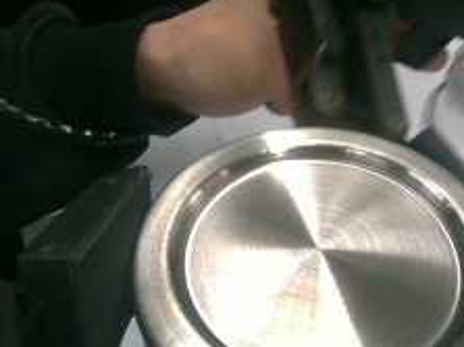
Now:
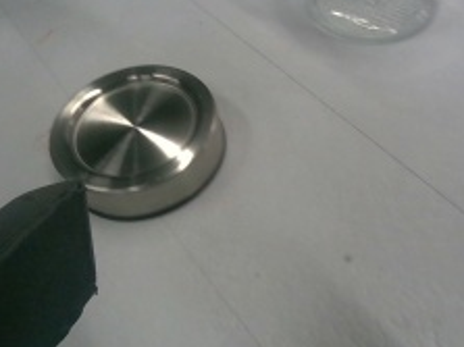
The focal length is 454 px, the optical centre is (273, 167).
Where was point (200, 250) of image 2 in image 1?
out of view
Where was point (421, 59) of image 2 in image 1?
out of view
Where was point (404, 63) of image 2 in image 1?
out of view
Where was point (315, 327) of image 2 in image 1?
out of view
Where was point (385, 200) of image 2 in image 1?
out of view
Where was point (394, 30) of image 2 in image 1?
out of view
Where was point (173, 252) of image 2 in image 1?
out of view
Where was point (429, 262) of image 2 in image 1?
out of view
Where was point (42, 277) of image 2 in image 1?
on the gripper
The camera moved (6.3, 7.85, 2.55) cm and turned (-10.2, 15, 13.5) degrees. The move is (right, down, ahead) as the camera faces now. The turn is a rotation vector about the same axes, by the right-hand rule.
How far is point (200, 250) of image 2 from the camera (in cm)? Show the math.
Same point in image 1: out of view, so can't triangulate
Depth: about 17.6 cm
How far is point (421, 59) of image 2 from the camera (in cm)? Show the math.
Same point in image 1: out of view, so can't triangulate
Depth: about 23.1 cm
